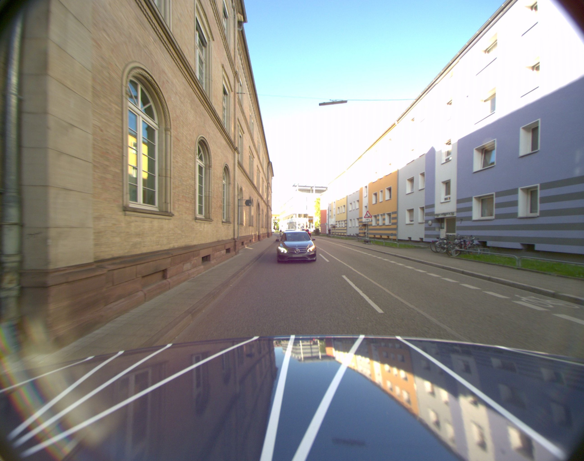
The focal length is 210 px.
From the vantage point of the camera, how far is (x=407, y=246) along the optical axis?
16153 mm

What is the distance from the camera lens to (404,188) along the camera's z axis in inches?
752

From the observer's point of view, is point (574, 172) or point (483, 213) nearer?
point (574, 172)

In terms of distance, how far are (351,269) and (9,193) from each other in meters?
8.16

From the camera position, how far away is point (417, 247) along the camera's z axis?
52.3ft

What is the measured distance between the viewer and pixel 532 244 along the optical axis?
8767mm

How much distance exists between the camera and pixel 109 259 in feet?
10.9

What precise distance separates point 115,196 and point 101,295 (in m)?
1.60

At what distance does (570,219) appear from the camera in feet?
24.8

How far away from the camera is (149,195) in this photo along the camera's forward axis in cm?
478

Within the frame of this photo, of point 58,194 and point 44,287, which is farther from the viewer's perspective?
point 58,194

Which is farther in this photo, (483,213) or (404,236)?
(404,236)

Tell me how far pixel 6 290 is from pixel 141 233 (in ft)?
6.36

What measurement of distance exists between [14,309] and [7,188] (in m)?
1.32

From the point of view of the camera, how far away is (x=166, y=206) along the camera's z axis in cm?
489

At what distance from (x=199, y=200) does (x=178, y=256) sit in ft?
9.89

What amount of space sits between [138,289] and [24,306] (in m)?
1.86

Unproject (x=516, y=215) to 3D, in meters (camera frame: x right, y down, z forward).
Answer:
(10.30, -0.80, 9.44)

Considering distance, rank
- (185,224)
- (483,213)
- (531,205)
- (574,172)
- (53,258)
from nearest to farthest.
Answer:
(53,258)
(185,224)
(574,172)
(531,205)
(483,213)

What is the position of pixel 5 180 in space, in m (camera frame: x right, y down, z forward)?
(-3.13, -0.57, 2.23)

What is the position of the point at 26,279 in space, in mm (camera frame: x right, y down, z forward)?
(-2968, 519, 2278)

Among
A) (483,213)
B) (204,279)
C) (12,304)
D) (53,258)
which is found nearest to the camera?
(12,304)

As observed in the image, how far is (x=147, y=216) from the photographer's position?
4.54m
